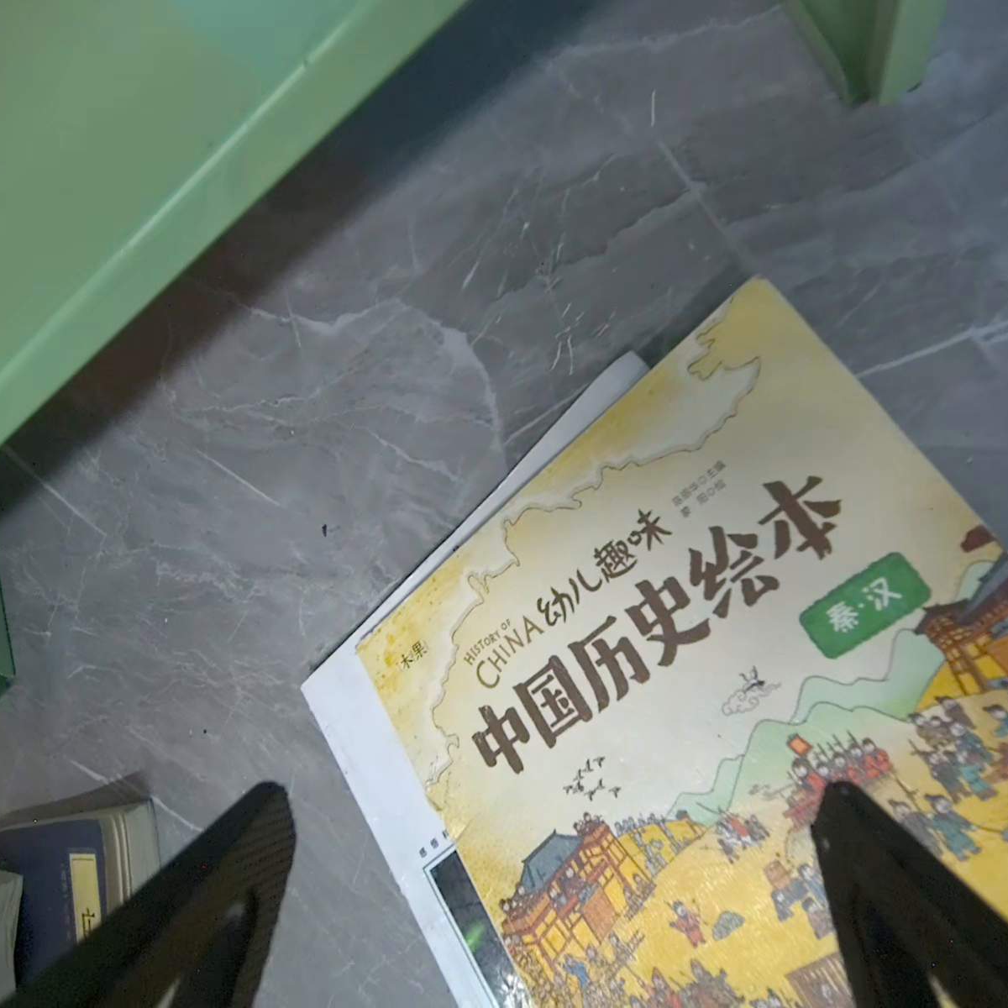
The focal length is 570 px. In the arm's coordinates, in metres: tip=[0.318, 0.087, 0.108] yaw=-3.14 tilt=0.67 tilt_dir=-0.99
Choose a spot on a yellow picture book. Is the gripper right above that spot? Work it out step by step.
Yellow picture book: at (735, 617)
Going straight down, the gripper lands at: (673, 685)
Gap right in the image: about 0.019 m
Gap up in the image: about 0.021 m
Image right, in the arm's axes = (cos(yaw), sin(yaw)) = (cos(-3.14), sin(-3.14)) = (-1.000, -0.002)
Image up, in the arm's axes = (-sin(yaw), cos(yaw)) = (0.002, -1.000)
Move = gap right * image right + gap up * image up = 0.019 * (-1.000, -0.002) + 0.021 * (0.002, -1.000) = (-0.019, -0.021) m
New position = tip + move = (0.318, 0.087) + (-0.019, -0.021) = (0.299, 0.066) m
Distance to move = sqrt((-0.019)^2 + (-0.021)^2) = 0.028 m
Lined up (within 0.02 m)? 0.028 >= 0.02, so no
